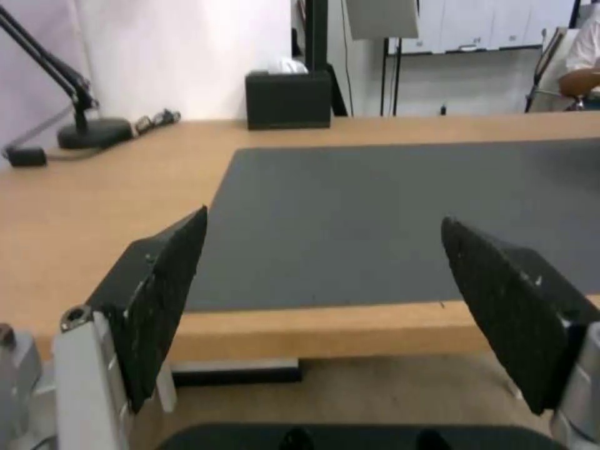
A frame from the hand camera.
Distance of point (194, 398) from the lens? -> around 1.128 m
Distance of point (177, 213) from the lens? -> around 0.401 m
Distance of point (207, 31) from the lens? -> around 0.780 m
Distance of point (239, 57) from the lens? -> around 0.800 m
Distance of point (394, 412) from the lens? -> around 1.076 m
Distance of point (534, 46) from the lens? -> around 2.684 m
